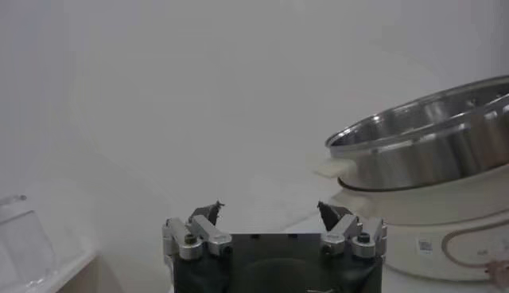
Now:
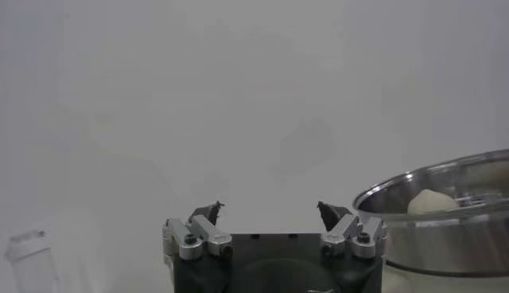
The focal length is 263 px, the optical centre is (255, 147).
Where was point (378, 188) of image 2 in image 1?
[348, 130]
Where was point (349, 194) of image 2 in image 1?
[323, 142]
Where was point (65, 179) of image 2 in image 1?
[39, 143]
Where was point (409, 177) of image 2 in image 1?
[376, 119]
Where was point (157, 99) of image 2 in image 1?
[127, 55]
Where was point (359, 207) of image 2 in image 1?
[332, 145]
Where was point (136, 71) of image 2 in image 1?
[101, 25]
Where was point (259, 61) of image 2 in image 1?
[231, 12]
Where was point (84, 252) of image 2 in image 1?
[70, 213]
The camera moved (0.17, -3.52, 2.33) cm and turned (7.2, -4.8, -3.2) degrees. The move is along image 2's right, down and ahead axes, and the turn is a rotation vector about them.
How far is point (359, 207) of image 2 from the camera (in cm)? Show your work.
Match in image 1: (332, 145)
Lens distortion: small
Without the rotation = (332, 145) rotated by (-7.2, 4.8, 3.2) degrees = (356, 184)
Parallax in y = 184 - 207 = -23 px
Pixels from centre = 184 - 147 = 37 px
Depth = (focal length * move down - pixels from centre * move ahead) / parallax = (263 * (-3.52) - 37 * 2.33) / (-23) = (-925.76 - 86.21) / (-23) = -1011.97 / (-23) = 44.0 cm
